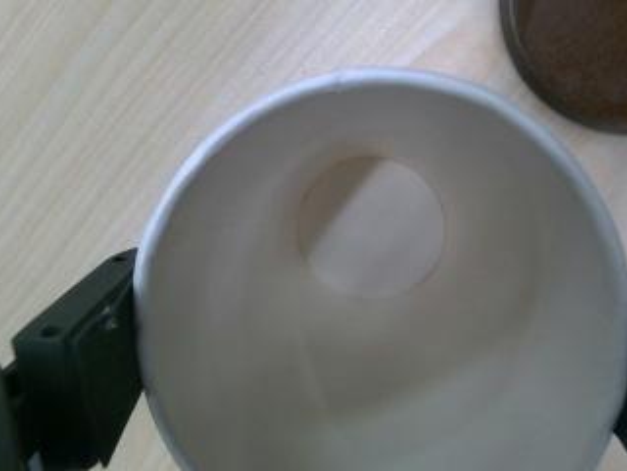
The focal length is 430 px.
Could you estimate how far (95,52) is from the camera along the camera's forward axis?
185 mm

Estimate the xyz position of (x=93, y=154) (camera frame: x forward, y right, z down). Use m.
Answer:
(0.193, -0.101, -0.037)

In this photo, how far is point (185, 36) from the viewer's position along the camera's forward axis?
0.180m

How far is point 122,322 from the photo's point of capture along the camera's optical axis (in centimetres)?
7.1

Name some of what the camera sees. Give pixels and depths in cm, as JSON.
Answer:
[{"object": "white paper cup", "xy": [383, 285], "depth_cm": 17.5}]

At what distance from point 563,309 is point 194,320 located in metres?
0.073

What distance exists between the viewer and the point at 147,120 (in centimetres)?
18.7

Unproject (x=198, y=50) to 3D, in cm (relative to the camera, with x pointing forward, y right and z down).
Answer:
(18.0, -4.9, -7.9)

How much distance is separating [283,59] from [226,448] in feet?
0.487

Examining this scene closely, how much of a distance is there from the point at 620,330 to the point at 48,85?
22.5 cm

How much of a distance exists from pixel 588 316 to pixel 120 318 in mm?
81

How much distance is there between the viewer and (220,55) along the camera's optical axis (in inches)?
7.07

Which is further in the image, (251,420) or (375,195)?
(375,195)

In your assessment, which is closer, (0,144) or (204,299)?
(204,299)

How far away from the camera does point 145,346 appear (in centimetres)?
7.5

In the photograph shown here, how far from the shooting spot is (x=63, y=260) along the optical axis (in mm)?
204

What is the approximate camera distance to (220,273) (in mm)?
98

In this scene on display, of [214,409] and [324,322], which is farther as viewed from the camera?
[324,322]
